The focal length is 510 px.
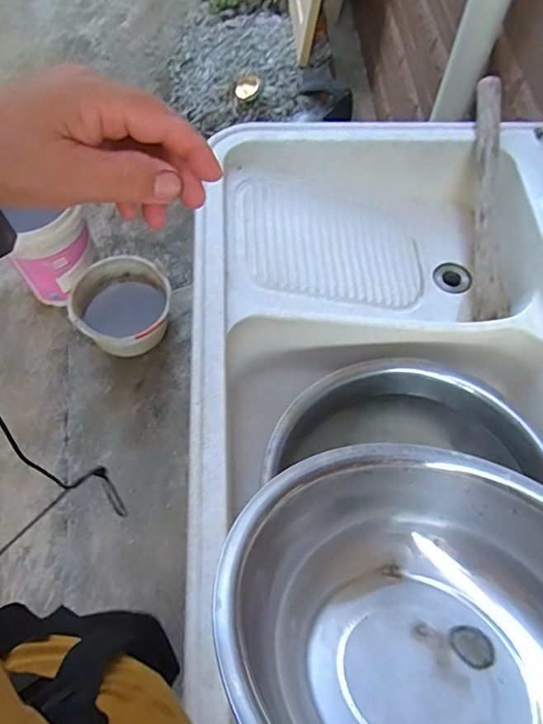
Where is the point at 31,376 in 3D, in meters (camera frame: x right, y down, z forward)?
(-0.774, 0.051, 1.588)

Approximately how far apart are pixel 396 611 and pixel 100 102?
47.6 cm

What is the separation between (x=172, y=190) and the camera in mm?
263

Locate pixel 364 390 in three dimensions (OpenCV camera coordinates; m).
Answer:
(0.142, 0.047, 0.796)

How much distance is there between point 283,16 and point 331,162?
198.3cm

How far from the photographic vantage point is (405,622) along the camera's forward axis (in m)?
0.471

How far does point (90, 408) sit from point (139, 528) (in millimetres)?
389

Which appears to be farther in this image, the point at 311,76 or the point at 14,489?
the point at 311,76

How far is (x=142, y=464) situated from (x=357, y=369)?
805 millimetres

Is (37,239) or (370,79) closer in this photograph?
(37,239)

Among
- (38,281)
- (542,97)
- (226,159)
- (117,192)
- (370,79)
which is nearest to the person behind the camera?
(117,192)

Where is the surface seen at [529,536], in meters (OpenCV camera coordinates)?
(0.237, 0.162, 0.473)

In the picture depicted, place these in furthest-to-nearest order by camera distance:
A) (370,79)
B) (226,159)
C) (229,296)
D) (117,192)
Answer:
(370,79) > (226,159) > (229,296) > (117,192)

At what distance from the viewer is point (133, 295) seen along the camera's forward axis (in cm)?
159.1

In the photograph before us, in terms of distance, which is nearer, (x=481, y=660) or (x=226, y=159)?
(x=481, y=660)

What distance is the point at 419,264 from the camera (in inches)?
36.13

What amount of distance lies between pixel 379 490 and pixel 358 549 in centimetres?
6.5

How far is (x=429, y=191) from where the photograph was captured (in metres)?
0.964

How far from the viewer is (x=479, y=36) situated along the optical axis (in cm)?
111.2

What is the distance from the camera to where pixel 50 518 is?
53.47 inches

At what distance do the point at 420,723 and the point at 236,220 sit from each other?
27.36 inches

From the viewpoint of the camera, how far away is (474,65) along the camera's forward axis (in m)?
1.151

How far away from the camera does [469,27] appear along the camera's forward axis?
1.101 meters
